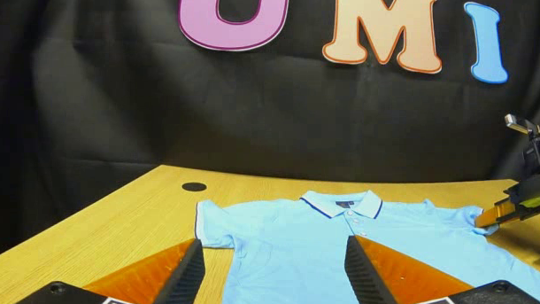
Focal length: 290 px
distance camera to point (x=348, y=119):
25.5 inches
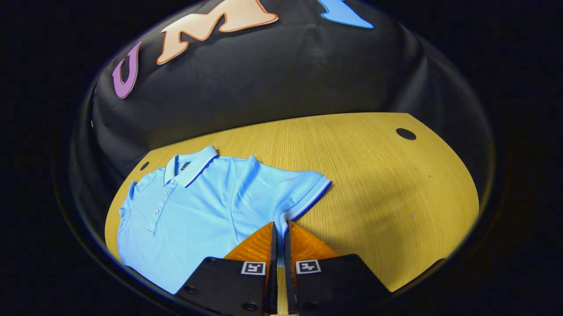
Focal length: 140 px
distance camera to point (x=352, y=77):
10.6 inches
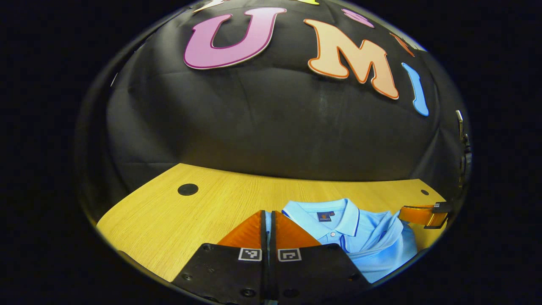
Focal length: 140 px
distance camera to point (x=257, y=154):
12.9 inches
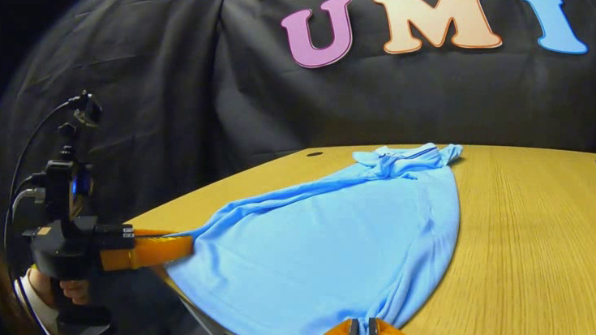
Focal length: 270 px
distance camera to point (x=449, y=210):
9.8 inches
